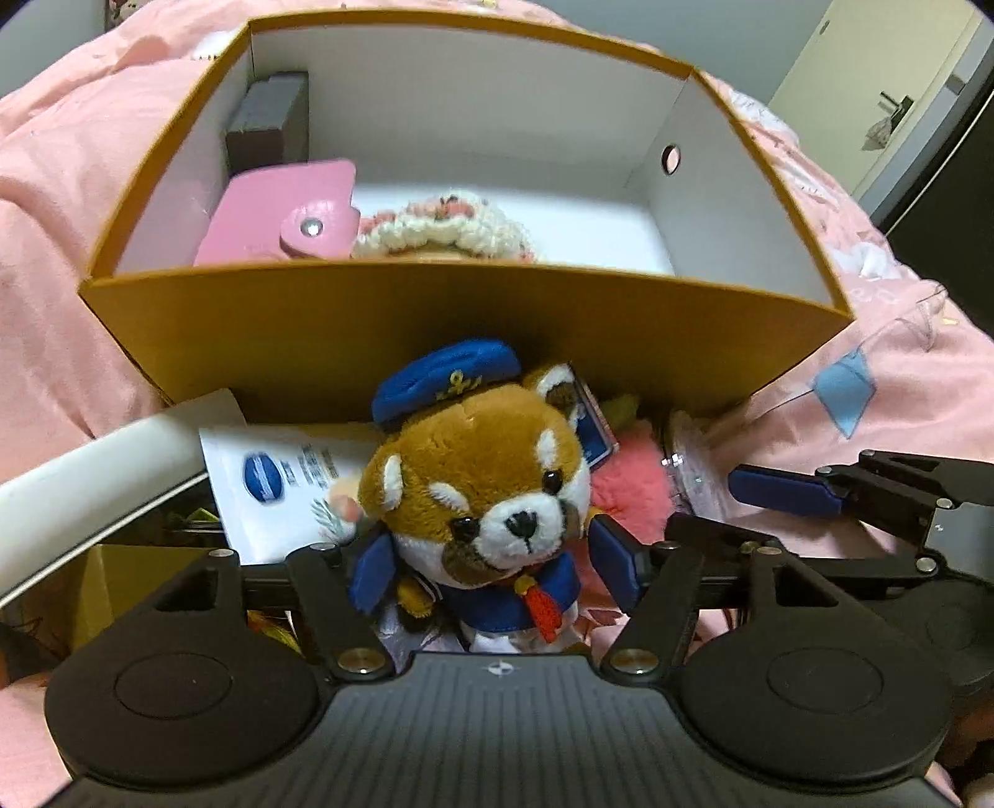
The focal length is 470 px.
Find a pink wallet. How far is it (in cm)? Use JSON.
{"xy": [278, 211], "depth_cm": 18.1}
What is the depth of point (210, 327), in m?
0.125
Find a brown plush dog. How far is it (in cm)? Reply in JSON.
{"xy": [481, 483], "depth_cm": 12.4}
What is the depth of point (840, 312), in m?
0.156
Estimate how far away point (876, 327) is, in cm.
19.3
